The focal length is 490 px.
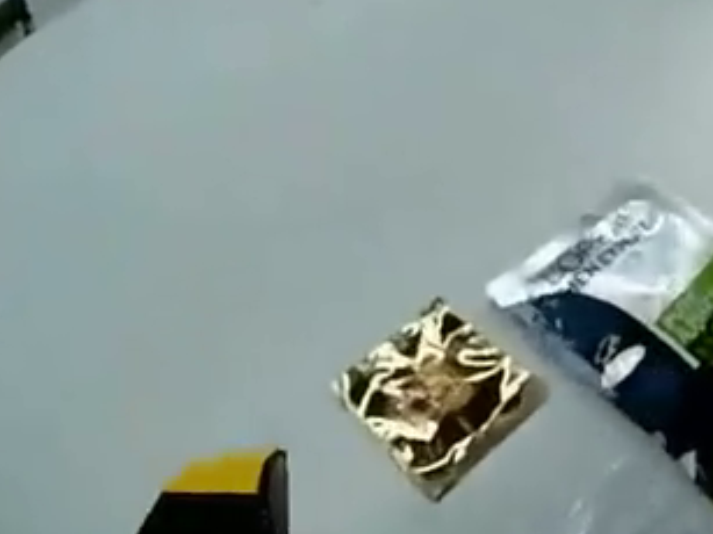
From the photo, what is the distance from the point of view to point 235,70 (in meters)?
0.383

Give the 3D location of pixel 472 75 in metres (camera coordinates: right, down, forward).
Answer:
(0.075, -0.132, 0.313)

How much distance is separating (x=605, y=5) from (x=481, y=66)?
0.159m

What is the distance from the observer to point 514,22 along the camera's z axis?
351 mm

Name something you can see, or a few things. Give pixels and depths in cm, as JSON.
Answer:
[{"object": "gold sachet", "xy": [437, 395], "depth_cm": 19.1}, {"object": "silver-blue sachet", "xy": [593, 282], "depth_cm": 20.1}, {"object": "round white table", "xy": [279, 114], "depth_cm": 32.7}]

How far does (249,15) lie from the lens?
1.494 feet

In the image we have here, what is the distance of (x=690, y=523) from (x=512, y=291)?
4.96 inches

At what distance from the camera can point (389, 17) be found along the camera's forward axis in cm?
38.9

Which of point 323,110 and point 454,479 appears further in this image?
point 323,110

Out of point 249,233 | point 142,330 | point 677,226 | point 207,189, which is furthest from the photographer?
point 207,189

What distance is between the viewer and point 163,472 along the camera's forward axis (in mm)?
197

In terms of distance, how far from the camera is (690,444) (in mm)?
149

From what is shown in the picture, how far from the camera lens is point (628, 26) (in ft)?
1.070

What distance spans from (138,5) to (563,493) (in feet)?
2.438

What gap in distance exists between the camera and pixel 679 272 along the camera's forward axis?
0.626ft

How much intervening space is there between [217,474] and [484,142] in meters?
0.234

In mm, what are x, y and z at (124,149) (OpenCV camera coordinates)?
(-189, -86, 351)

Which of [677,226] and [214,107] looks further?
[214,107]
